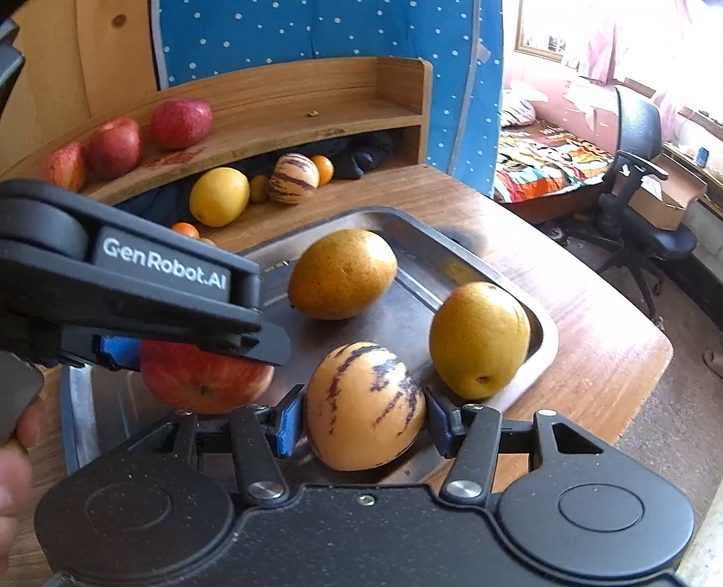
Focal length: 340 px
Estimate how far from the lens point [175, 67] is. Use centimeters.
26.5 centimeters
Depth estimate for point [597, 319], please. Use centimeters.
21.5 centimeters
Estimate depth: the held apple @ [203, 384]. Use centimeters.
13.2 centimeters
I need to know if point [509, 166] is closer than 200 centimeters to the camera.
yes
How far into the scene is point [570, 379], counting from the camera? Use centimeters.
18.0 centimeters
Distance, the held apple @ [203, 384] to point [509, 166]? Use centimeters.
137.2 centimeters
